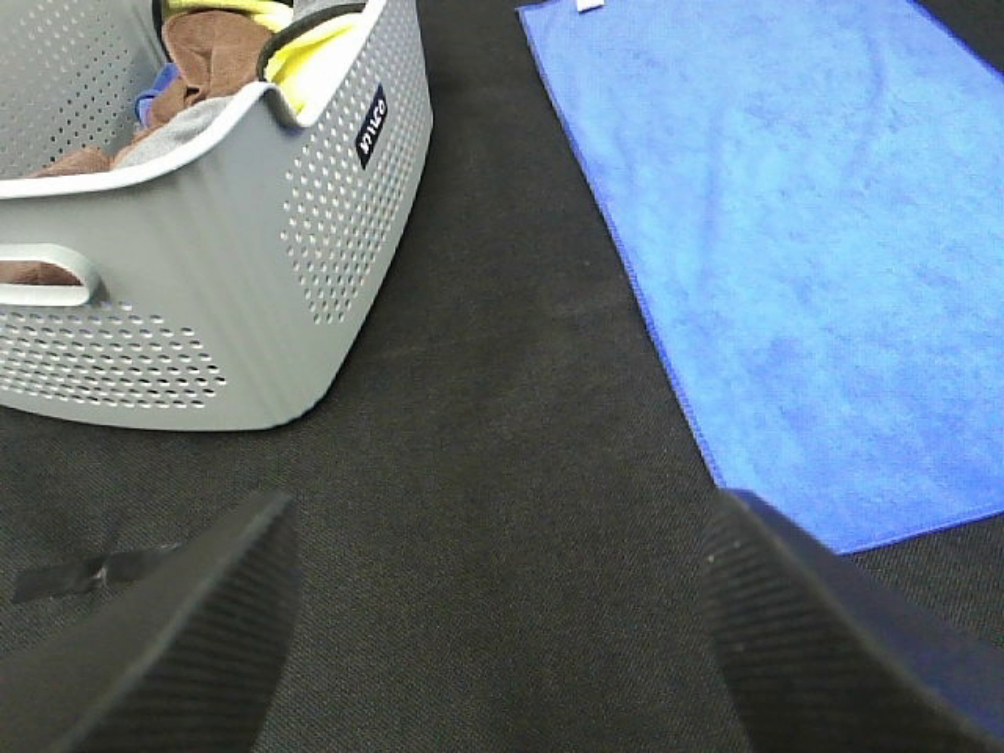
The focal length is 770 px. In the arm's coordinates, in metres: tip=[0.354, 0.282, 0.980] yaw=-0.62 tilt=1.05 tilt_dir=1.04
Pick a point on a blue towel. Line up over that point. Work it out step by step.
Blue towel: pixel (816, 283)
Where the gripper would land: below the image
Offset right in the image ≈ 0.162 m
Offset up in the image ≈ 0.273 m
Image right, in the arm's axes = (cos(yaw), sin(yaw)) = (cos(-0.62), sin(-0.62)) = (0.814, -0.581)
Image up, in the arm's axes = (-sin(yaw), cos(yaw)) = (0.581, 0.814)
Move = offset right × image right + offset up × image up = 0.162 × (0.814, -0.581) + 0.273 × (0.581, 0.814) = (0.290, 0.128) m
New position = tip + move = (0.354, 0.282) + (0.290, 0.128) = (0.644, 0.410) m
Distance to move = √(0.290² + 0.128²) = 0.317 m
Lined up before moving (within 0.02 m)? 0.317 ≥ 0.02, so no
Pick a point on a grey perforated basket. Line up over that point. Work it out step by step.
Grey perforated basket: pixel (237, 314)
Where the gripper would land: below the image
Offset right in the image ≈ -0.144 m
Offset up in the image ≈ 0.191 m
Image right, in the arm's axes = (cos(yaw), sin(yaw)) = (cos(-0.62), sin(-0.62)) = (0.814, -0.581)
Image up, in the arm's axes = (-sin(yaw), cos(yaw)) = (0.581, 0.814)
Move = offset right × image right + offset up × image up = -0.144 × (0.814, -0.581) + 0.191 × (0.581, 0.814) = (-0.006, 0.239) m
New position = tip + move = (0.354, 0.282) + (-0.006, 0.239) = (0.348, 0.521) m
Distance to move = √((-0.006)² + 0.239²) = 0.239 m
Lined up before moving (within 0.02 m)? 0.239 ≥ 0.02, so no
